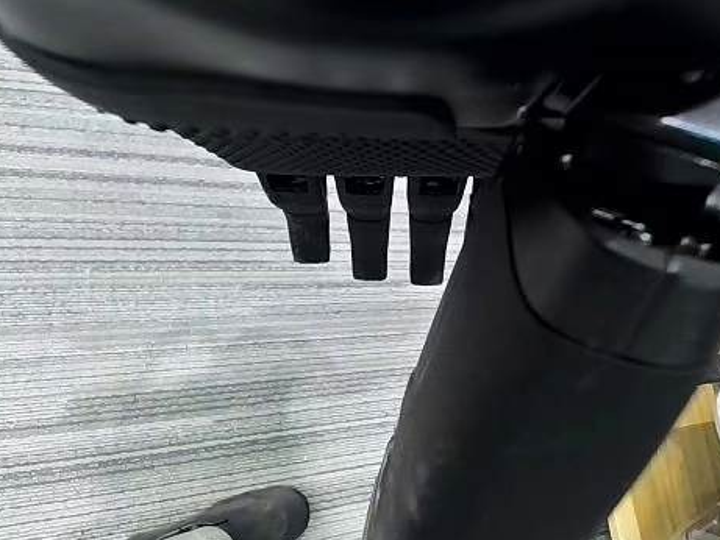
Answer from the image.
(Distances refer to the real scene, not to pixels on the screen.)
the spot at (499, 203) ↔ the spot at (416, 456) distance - 0.04 metres
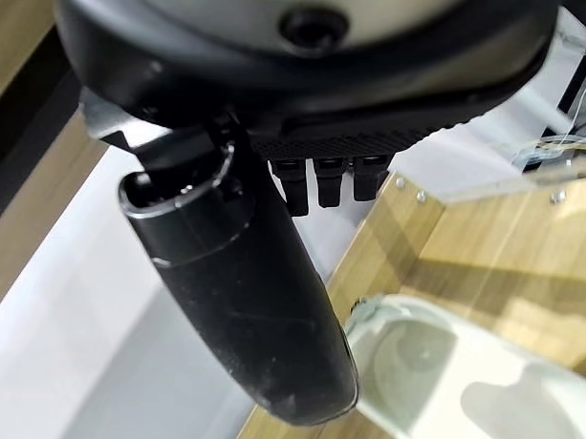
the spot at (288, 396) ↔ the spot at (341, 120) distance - 0.08 metres
